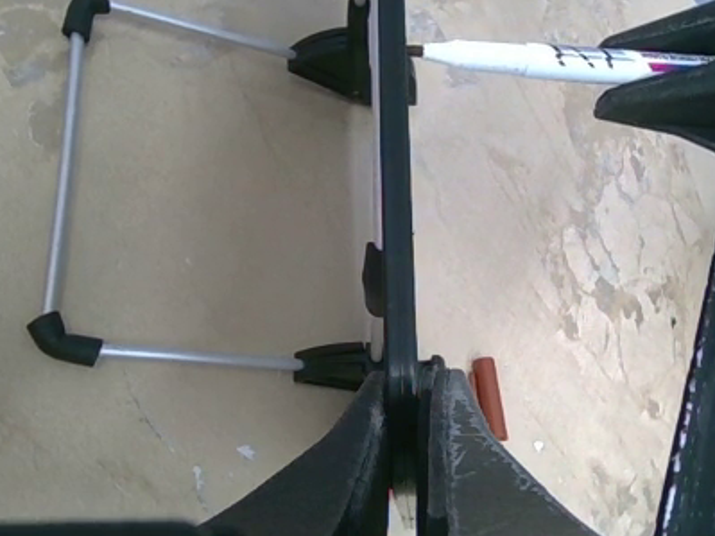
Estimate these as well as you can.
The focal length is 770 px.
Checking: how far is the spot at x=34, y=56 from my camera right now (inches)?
Around 12.8 inches.
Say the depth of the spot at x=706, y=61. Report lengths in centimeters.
Around 21.1 centimeters.
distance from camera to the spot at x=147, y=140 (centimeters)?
Around 33.9 centimeters.
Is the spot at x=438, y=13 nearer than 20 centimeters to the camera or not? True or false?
False.
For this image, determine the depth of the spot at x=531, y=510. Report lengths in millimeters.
Around 81 millimeters.
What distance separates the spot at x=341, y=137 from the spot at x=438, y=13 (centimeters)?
Around 13.5 centimeters.
